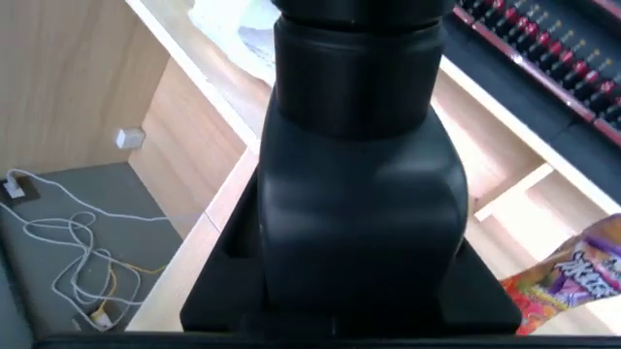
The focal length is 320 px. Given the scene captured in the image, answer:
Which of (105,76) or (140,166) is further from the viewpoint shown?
(140,166)

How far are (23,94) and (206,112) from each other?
1.664 ft

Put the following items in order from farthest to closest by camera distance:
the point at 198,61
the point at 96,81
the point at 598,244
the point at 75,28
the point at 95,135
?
the point at 95,135, the point at 96,81, the point at 75,28, the point at 198,61, the point at 598,244

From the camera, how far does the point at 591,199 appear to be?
52.9 centimetres

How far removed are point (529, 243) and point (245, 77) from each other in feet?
2.099

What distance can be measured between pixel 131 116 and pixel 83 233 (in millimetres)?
458

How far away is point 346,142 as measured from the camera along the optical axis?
60mm

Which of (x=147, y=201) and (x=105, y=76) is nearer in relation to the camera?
(x=105, y=76)

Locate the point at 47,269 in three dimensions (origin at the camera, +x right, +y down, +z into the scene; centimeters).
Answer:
(-82.6, 30.0, 99.9)

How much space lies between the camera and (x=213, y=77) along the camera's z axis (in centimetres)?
40.3

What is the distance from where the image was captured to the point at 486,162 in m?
0.692

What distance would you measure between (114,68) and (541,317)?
124.5cm

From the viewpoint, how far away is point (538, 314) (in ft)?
1.129

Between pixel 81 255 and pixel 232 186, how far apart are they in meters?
0.990

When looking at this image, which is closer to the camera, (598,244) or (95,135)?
(598,244)

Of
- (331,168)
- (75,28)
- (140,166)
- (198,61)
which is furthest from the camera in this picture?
(140,166)

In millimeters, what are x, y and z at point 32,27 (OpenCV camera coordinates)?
(-721, -380, 828)

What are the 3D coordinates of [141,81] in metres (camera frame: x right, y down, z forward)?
(-0.615, -0.335, 1.157)

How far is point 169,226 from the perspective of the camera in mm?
1306

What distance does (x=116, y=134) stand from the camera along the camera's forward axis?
1.255m

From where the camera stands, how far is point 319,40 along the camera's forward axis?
0.054 meters

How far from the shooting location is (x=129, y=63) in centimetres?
107.4

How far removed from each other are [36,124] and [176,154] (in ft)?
1.396
